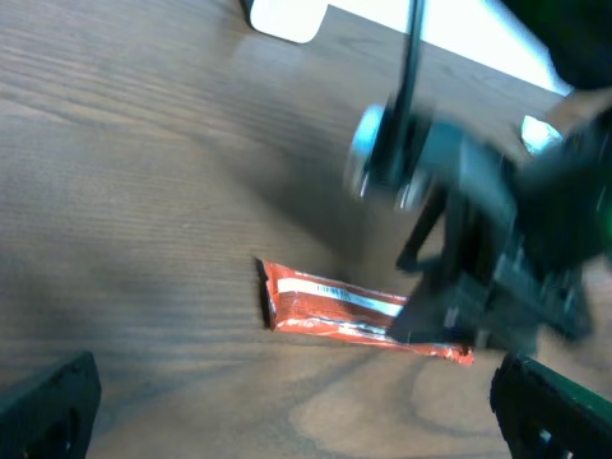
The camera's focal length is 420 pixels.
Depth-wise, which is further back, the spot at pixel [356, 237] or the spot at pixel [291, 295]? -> The spot at pixel [356, 237]
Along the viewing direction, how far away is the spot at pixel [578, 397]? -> ~7 centimetres
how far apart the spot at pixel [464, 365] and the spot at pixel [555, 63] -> ~26 centimetres
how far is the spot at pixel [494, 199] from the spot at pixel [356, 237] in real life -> ~18 centimetres
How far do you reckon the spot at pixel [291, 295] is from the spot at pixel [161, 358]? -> ~10 centimetres
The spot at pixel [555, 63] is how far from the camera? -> ~15 centimetres
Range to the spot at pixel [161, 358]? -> ~23 centimetres
